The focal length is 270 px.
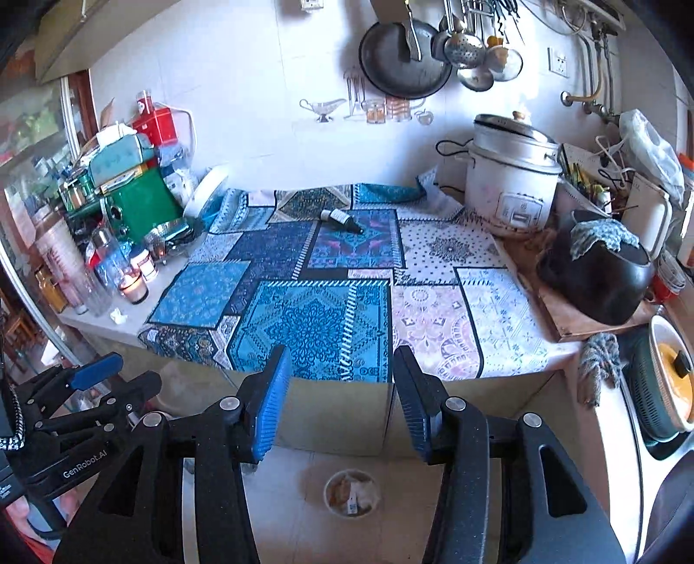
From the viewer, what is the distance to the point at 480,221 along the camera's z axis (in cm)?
57.0

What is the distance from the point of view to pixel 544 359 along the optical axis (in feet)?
1.044

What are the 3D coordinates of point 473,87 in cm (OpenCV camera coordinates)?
(33.0, -49.2, 46.0)

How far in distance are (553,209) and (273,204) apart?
848 millimetres

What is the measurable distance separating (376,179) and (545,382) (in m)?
0.694

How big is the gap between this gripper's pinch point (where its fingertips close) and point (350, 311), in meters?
0.311

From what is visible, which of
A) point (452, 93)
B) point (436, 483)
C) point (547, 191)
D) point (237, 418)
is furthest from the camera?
point (436, 483)

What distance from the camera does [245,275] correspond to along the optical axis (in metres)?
0.547

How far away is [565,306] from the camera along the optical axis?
35.2cm

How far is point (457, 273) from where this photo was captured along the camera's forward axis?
0.485 meters

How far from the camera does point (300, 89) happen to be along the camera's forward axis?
589 mm

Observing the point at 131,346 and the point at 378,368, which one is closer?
the point at 378,368

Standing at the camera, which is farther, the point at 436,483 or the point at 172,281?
the point at 436,483

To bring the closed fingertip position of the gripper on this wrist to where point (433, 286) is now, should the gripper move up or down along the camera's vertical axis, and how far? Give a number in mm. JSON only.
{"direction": "up", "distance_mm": 37}

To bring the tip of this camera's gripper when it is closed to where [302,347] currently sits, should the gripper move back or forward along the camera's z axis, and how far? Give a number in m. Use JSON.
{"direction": "forward", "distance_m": 0.263}

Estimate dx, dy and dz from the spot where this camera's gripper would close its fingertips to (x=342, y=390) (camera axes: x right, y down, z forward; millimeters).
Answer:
(5, 154, 338)

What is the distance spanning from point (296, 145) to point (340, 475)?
103.9 centimetres

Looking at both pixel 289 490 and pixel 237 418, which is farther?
pixel 289 490

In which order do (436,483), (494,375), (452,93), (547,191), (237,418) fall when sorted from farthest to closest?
(436,483) → (452,93) → (547,191) → (494,375) → (237,418)

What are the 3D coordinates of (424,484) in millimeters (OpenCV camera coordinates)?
(310, 715, 738)

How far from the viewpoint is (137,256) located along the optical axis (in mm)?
536

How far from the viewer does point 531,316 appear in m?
0.377

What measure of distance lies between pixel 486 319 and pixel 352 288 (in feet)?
0.790

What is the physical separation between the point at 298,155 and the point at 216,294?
47.8 cm

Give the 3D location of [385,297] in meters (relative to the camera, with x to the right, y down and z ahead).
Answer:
(0.080, 0.018, 0.456)

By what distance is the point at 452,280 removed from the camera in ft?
1.549

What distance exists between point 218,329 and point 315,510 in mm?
806
